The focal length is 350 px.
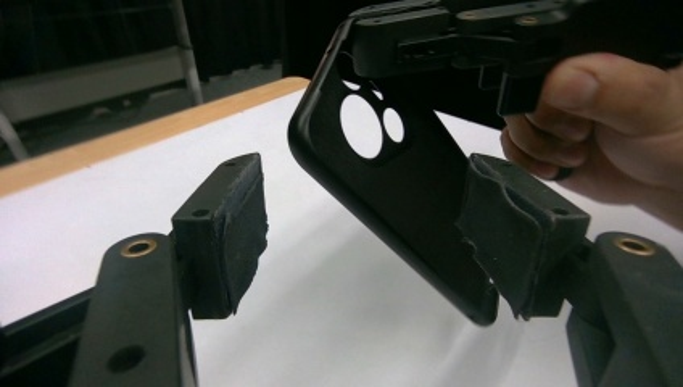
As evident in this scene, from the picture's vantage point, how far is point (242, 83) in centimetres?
225.9

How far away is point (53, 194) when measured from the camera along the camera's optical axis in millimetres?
328

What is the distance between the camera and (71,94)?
4.702 feet

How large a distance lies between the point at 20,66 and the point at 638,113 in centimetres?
203.0

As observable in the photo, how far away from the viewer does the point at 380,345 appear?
0.23 metres

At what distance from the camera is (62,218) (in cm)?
30.3

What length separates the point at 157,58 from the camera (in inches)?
63.00

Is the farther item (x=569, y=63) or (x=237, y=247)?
(x=569, y=63)

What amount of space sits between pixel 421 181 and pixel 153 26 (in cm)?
206.3

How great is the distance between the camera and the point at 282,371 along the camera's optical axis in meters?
0.21

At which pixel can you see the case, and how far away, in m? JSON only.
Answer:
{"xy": [385, 173], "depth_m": 0.157}

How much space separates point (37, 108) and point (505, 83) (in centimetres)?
179.1

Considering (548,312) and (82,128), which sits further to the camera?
(82,128)

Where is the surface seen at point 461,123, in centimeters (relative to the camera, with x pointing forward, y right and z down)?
(49.8, 17.1, -10.1)

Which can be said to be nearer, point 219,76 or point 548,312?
point 548,312

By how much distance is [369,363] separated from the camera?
217mm

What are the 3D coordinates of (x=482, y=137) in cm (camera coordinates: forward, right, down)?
(46.7, 18.9, -7.5)

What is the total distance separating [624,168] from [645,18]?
0.237 feet
